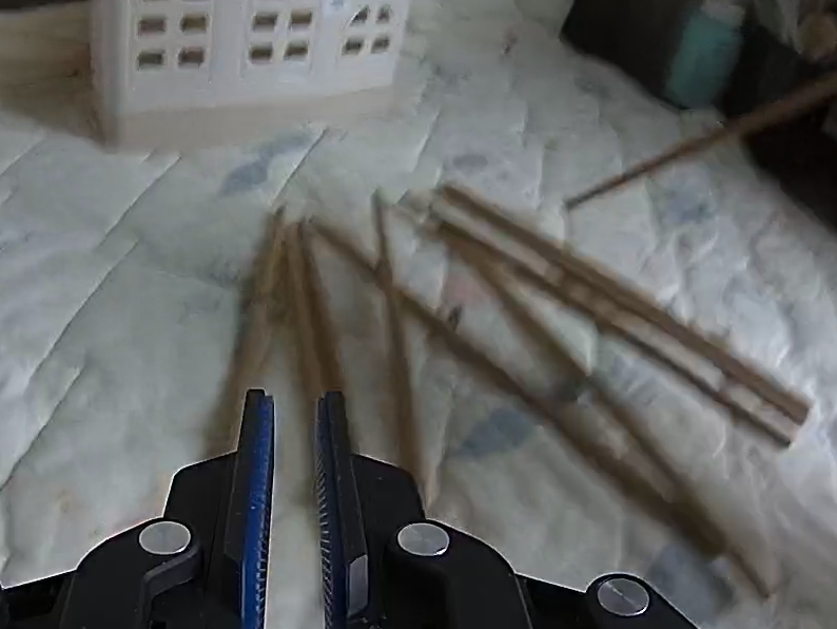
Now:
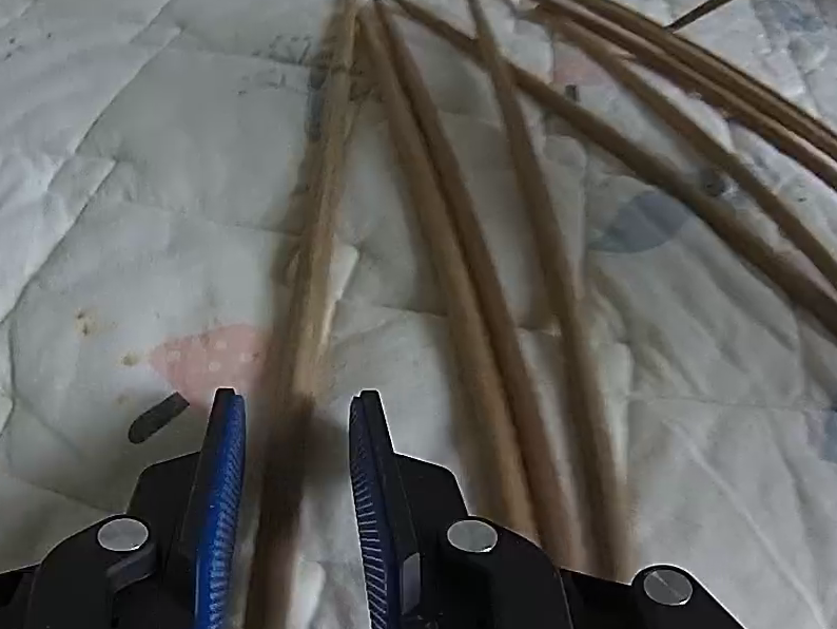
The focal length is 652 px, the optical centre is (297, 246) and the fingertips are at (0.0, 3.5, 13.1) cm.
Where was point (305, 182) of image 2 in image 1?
[227, 399]
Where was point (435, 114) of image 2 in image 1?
[335, 339]
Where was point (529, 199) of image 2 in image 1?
[401, 419]
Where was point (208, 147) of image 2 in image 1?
[154, 364]
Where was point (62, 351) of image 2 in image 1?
[46, 521]
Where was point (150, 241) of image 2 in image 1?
[110, 439]
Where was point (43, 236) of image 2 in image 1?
[28, 428]
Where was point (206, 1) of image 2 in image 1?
[159, 213]
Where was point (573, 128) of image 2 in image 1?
[451, 348]
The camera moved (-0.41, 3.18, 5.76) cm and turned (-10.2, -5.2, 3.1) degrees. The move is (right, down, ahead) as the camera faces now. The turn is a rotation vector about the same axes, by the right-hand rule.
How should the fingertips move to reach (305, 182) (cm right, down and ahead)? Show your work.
Match in image 1: (227, 399)
Lens distortion: small
Corrected for the turn = (227, 399) rotated by (10.2, 5.2, -3.1) degrees = (293, 282)
Disparity in y = 282 − 182 = 100 px
Pixels from centre = 282 − 246 = 36 px
Depth = (focal length × move down − pixels from centre × move ahead) / disparity = (652 × 3.18 − 36 × 5.76) / 100 = (2073.36 − 207.36) / 100 = 1866 / 100 = 18.7 cm
Right of the camera = (x − centre x) × depth / focal length = (305 − 297) × 18.7 / 652 = 0.2 cm
Down from the camera = (y − centre y) × depth / focal length = (182 − 246) × 18.7 / 652 = -1.8 cm
From the fingertips = (right, down, depth) − fingertips = (0.2, -1.8, 18.7) − (0.0, 3.5, 13.1) = (0.2, -5.3, 5.6) cm
Would the fingertips close on that exact spot? no
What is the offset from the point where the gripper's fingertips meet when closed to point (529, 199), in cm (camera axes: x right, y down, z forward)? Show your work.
Match in image 1: (401, 419)
Lens distortion: too large to triangulate
Depth by eye ≈ 17.6 cm
Right of the camera ≈ 6.6 cm
Down from the camera ≈ -1.3 cm
From the fingertips = (right, down, depth) − fingertips = (6.6, -1.3, 17.6) − (0.0, 3.5, 13.1) = (6.6, -4.8, 4.5) cm
Would the fingertips close on that exact spot? no
